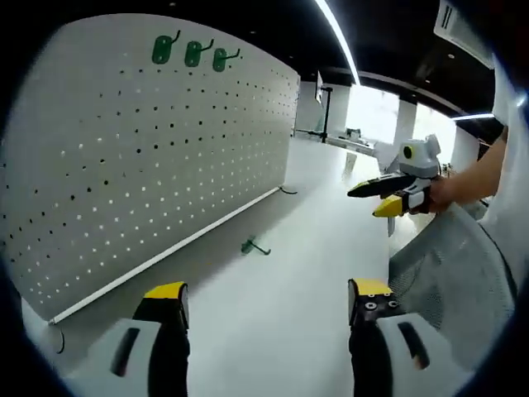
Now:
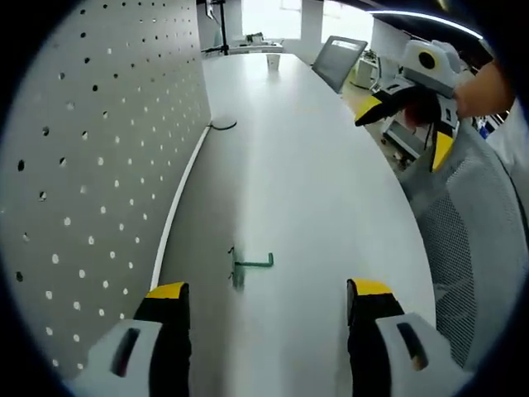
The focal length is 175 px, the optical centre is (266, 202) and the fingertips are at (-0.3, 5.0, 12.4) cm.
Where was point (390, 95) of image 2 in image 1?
[379, 180]
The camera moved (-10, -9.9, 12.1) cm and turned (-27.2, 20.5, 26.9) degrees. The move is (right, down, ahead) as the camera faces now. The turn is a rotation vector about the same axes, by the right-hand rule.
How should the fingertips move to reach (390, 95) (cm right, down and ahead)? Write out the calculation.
Same point in image 1: (379, 180)
Lens distortion: too large to triangulate
Depth ≈ 14.3 cm
Right of the camera ≈ 15.1 cm
Down from the camera ≈ -13.0 cm
Offset = (right, down, depth) − fingertips = (15.1, -13.0, 14.3) − (-0.3, 5.0, 12.4) = (15.4, -18.0, 1.9) cm
Would closing now pinch that exact spot? no
